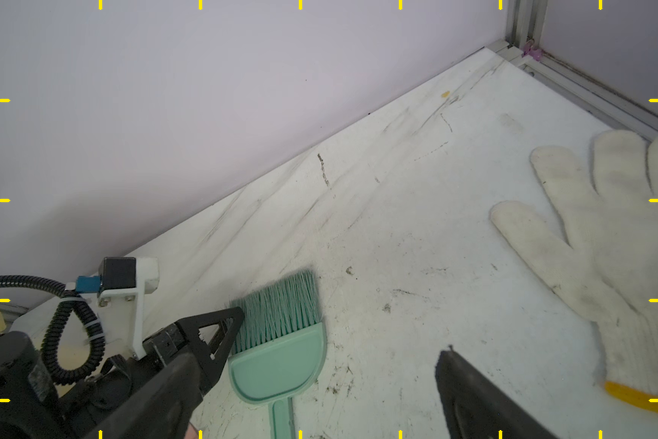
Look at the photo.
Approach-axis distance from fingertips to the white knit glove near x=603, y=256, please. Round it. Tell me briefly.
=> Estimated 10 centimetres.
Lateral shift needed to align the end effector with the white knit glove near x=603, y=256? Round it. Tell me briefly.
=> It comes to 22 centimetres to the right.
